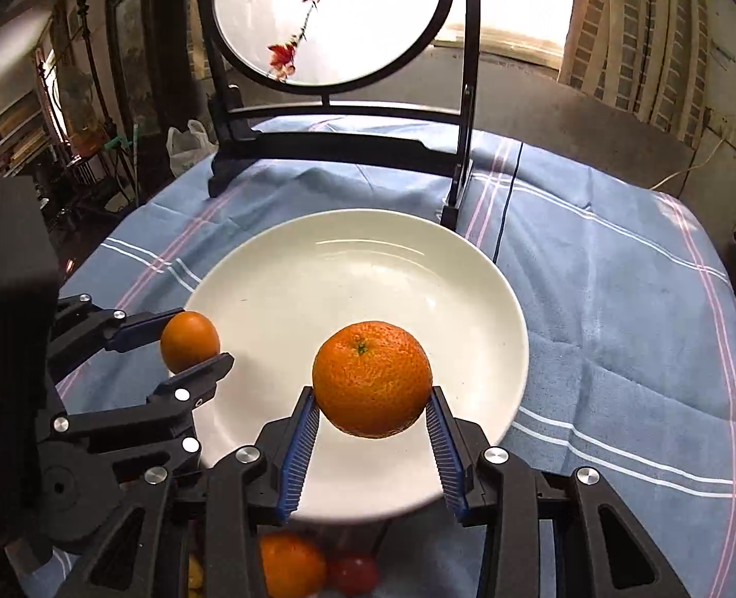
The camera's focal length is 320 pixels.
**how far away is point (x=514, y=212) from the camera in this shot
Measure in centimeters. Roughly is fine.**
roughly 34 cm

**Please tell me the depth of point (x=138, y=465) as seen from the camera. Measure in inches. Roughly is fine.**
roughly 3 in

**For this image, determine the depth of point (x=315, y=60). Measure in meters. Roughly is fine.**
roughly 0.29 m

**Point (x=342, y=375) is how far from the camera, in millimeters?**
roughly 101 mm

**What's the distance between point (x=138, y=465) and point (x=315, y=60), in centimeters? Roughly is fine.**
roughly 40 cm

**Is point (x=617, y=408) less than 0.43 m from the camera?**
yes

